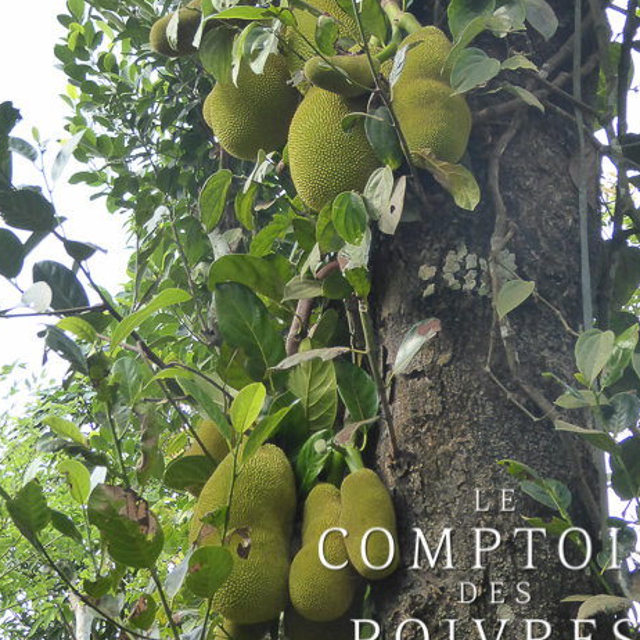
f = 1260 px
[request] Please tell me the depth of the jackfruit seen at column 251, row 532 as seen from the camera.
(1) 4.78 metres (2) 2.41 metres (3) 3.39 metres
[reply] (2) 2.41 metres
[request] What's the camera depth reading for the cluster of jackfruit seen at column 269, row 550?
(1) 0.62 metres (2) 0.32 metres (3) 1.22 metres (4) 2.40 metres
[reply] (4) 2.40 metres
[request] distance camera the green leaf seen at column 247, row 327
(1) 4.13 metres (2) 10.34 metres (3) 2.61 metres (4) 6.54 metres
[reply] (3) 2.61 metres
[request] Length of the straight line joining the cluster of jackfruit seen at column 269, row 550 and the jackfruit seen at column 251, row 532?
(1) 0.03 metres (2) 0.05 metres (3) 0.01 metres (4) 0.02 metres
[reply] (2) 0.05 metres
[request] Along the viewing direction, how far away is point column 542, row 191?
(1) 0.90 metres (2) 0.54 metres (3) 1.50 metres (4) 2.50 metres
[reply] (4) 2.50 metres
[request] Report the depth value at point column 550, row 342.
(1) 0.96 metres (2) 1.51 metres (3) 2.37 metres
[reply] (3) 2.37 metres
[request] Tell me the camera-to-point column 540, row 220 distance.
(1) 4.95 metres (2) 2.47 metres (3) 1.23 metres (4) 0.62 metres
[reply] (2) 2.47 metres
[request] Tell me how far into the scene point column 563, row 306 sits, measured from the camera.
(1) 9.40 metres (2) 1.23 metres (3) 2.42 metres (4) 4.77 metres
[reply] (3) 2.42 metres
